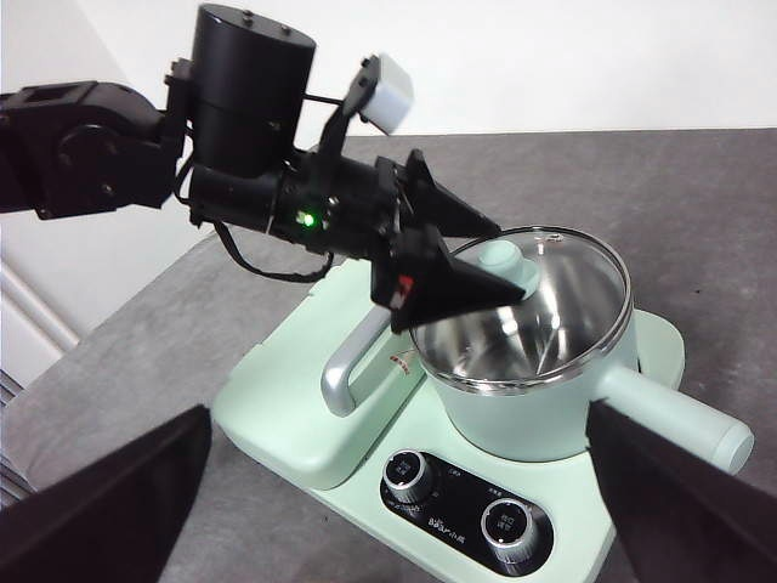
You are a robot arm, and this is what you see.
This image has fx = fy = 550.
The forward distance from the fingertips along the gripper's pointing direction to the steamer at 534,402 is 189 mm.
With respect to the gripper tips, the lateral displacement of the steamer at 534,402 is 85 mm to the right.
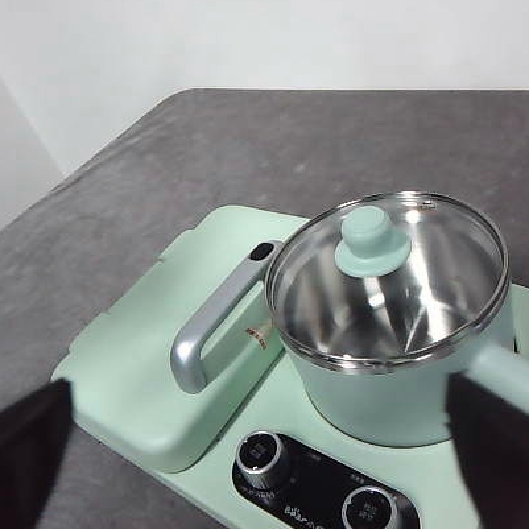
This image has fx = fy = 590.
The forward distance from the fingertips along the gripper's pointing direction to the steamer at 406,405 is 195 mm.
With respect to the gripper tips, the lateral displacement of the steamer at 406,405 is 88 mm to the right.
